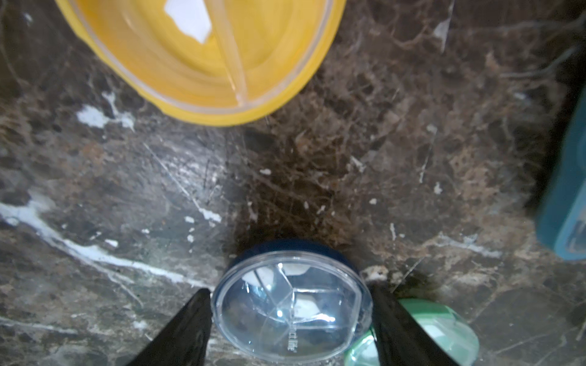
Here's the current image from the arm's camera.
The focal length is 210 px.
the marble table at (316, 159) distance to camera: 0.087 m
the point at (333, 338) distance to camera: 0.100 m
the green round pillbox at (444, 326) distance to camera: 0.105 m
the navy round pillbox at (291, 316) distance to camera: 0.100 m
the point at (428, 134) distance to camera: 0.084 m
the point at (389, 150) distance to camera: 0.086 m
